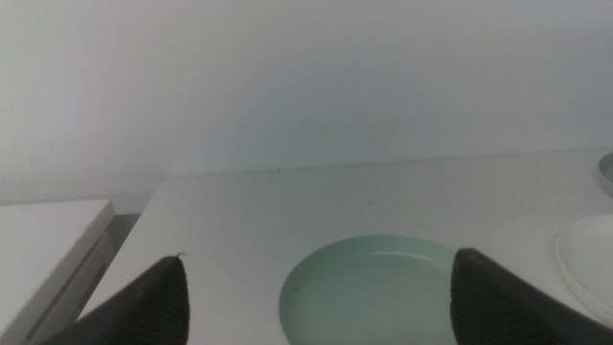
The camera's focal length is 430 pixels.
Tell me the distance from the viewpoint to the spot at pixel (243, 183). In cm, please. Leave out the unit. 63.4
Tell me the distance from the viewpoint to the spot at pixel (273, 279). In cm, please. Leave out the unit. 42.4
Tell me the distance from the viewpoint to the spot at pixel (348, 261). In cm, please. Leave out the unit. 43.5
Tell me the distance from the viewpoint to the spot at pixel (213, 208). In cm, please. Leave out the unit. 56.9
Tell me the distance from the viewpoint to the spot at pixel (282, 287). In cm, please. Leave out the unit. 38.7
Tell me the distance from the viewpoint to the spot at pixel (494, 114). In cm, please. Leave out the unit. 63.6
Let me check the distance from the spot at pixel (465, 204) to the spot at pixel (282, 287). In cm, please. Leave out the unit. 26.7
Estimate the true distance between the spot at pixel (243, 183) and the spot at pixel (213, 208). In cm, please. Leave out the unit. 7.8
